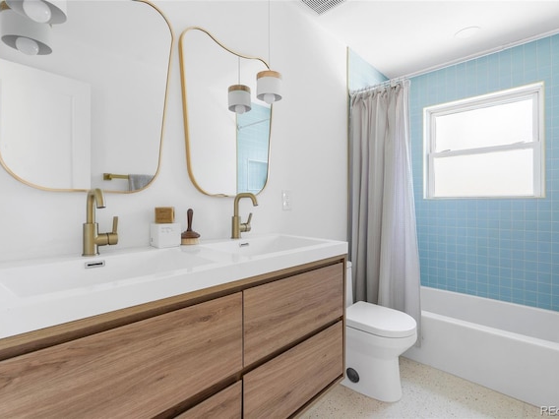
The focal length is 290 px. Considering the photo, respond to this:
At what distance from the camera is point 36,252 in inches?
38.7

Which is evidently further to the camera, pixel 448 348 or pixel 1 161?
pixel 448 348

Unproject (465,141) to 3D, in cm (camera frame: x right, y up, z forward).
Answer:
(174, 64, 264)

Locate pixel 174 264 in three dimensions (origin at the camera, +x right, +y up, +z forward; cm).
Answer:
(-40, -21, 112)

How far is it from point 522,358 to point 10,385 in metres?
2.23

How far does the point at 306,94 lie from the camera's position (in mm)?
2000

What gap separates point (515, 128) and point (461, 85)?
59 cm

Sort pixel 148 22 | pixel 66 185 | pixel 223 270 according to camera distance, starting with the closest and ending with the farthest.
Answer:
pixel 223 270 < pixel 66 185 < pixel 148 22

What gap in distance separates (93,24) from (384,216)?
1.94m

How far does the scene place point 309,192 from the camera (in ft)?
6.69

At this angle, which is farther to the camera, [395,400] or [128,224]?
[395,400]

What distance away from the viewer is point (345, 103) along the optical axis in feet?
7.87

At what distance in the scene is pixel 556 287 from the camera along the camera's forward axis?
212cm

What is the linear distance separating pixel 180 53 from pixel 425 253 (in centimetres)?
262

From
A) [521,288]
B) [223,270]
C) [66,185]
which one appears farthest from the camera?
[521,288]

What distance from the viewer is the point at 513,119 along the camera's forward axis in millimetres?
2382

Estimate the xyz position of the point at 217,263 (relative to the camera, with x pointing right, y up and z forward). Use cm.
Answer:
(-19, -17, 91)

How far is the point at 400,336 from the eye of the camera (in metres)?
1.59

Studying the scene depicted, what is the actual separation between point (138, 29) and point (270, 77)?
2.16ft

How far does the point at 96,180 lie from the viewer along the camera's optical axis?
3.63 ft

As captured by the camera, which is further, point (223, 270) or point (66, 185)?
point (66, 185)

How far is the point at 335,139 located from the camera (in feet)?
7.51

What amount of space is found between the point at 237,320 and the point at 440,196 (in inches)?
99.8
